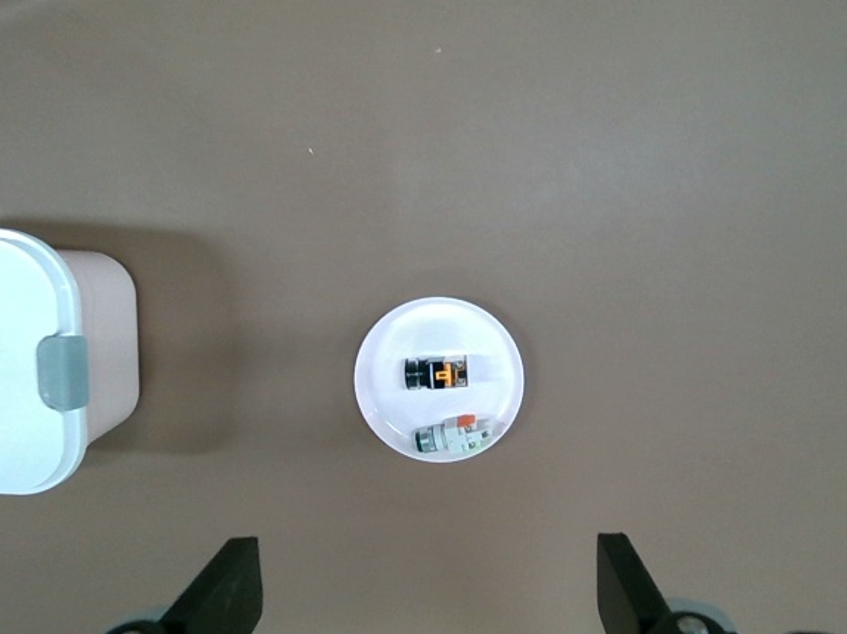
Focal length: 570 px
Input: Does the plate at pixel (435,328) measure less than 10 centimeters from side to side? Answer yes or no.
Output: No.
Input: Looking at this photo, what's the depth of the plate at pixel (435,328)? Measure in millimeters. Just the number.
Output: 627
